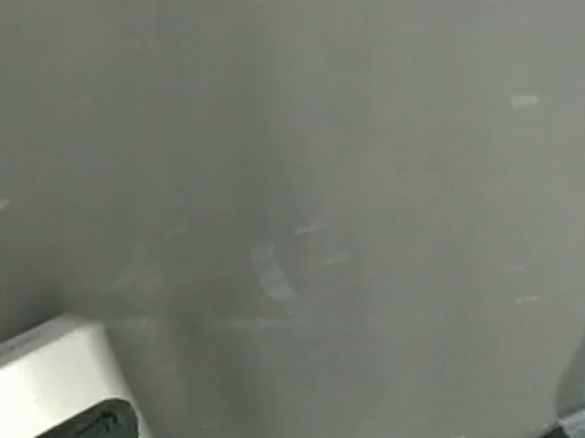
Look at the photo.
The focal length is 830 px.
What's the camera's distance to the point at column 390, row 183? Its depth is about 394 millimeters.
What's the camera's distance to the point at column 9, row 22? Its depth is about 305 millimeters.
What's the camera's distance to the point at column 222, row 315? Its depth is about 345 millimeters.
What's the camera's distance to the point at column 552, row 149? Its depth is about 454 millimeters.
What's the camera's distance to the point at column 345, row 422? Its depth is about 377 millimeters.
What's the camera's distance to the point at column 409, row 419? Its depth is about 397 millimeters.
